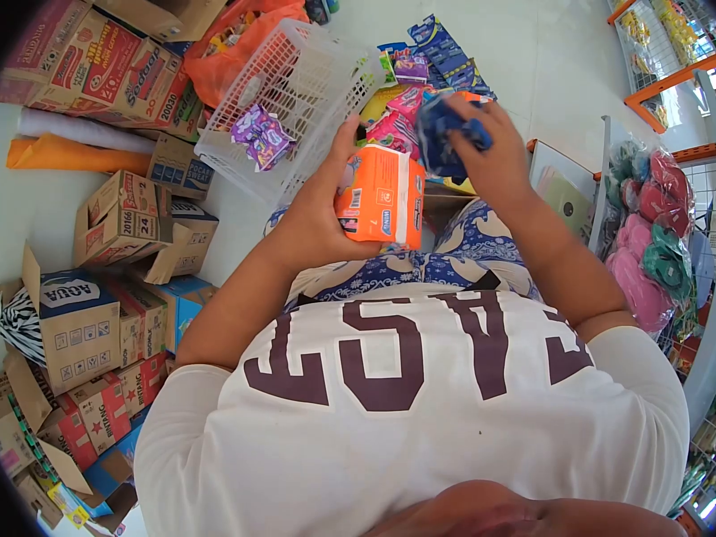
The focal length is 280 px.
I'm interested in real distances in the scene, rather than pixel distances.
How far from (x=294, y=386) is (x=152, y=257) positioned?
3.152ft

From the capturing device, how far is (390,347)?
16.8 cm

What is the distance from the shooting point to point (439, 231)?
93.0 centimetres

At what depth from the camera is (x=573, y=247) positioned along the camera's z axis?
0.768ft

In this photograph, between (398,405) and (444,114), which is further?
(444,114)

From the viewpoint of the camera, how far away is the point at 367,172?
0.783 ft

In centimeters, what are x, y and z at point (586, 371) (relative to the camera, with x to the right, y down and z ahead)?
(15.3, 7.1, 12.8)

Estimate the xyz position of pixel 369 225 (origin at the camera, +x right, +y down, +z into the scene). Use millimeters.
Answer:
(10, -38, 243)

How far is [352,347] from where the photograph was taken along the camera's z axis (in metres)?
0.172

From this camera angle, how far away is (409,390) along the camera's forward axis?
0.516ft

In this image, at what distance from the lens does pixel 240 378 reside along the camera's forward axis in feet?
0.562

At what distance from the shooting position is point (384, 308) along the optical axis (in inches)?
8.66

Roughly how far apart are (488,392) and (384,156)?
214mm

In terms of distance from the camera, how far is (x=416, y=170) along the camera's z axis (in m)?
0.268

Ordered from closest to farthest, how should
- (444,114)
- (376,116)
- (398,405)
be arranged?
(398,405) → (444,114) → (376,116)

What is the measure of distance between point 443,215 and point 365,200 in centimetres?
74.2

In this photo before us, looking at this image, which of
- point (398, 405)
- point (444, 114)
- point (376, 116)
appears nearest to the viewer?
point (398, 405)

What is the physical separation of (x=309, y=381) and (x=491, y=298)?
6.31 inches

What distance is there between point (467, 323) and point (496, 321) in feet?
0.074

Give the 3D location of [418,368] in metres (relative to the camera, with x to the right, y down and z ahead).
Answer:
(0.037, 0.063, 0.162)

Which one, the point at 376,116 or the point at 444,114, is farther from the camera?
the point at 376,116

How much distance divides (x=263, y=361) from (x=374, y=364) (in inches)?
3.01
